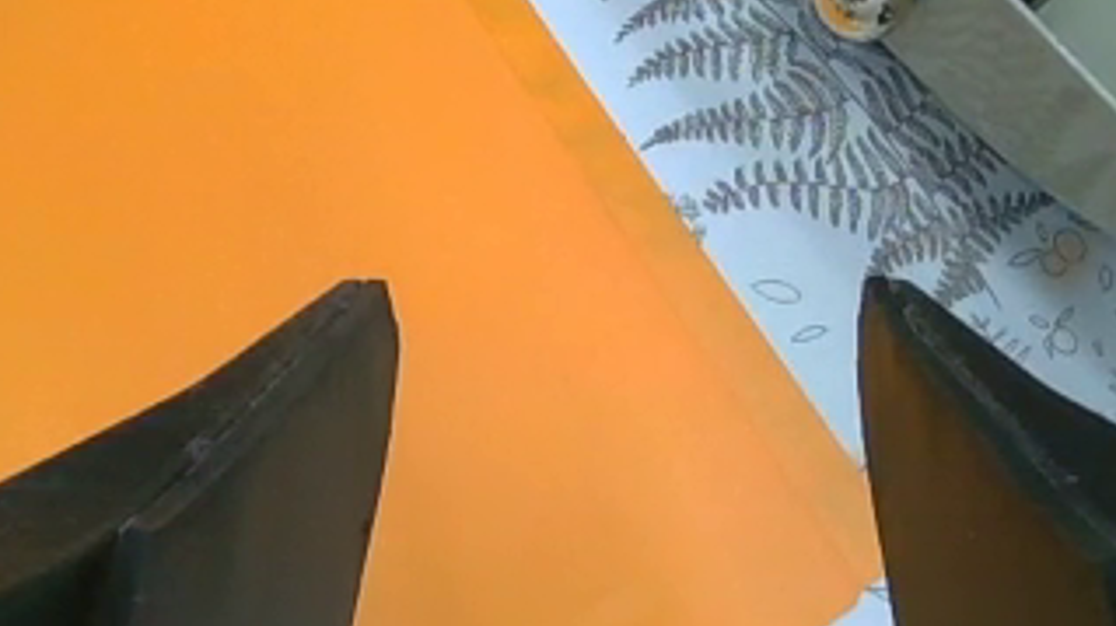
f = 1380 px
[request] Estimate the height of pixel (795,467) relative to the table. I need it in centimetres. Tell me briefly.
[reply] Relative to the table, the height of pixel (795,467) is 0.0 centimetres.
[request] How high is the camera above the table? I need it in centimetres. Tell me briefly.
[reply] The lens's height over the table is 34.5 centimetres.
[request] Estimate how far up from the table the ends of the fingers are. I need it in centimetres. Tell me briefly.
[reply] To bring its tips level with the table, the hand must descend 19.6 centimetres.
